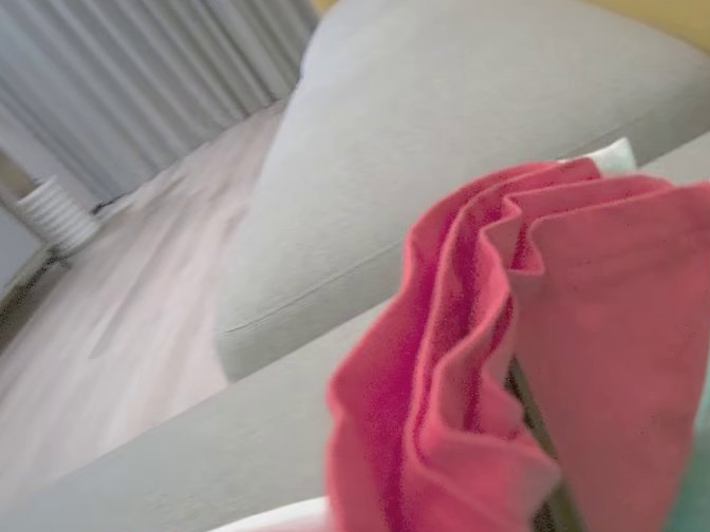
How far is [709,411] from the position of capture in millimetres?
150

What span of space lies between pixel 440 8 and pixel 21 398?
1.715 metres

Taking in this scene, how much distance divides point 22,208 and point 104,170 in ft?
3.131

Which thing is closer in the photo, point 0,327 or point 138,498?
point 138,498

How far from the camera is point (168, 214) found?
266.0 cm

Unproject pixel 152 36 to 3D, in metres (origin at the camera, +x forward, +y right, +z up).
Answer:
(3.368, -1.128, 1.307)

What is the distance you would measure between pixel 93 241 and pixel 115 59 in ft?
3.630

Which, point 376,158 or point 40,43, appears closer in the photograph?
point 376,158

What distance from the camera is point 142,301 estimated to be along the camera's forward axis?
1895 mm

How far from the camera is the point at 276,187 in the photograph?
68.1cm

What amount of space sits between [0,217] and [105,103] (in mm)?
1147

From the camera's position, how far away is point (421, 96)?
2.020 feet

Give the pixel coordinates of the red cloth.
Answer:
[444,382]

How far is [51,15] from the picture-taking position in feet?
10.956

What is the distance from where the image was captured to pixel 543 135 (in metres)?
0.432

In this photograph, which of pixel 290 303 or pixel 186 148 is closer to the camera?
pixel 290 303

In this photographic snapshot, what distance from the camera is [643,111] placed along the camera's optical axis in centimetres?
40.5

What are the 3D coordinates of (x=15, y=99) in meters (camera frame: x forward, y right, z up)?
(3.555, -1.960, 0.966)
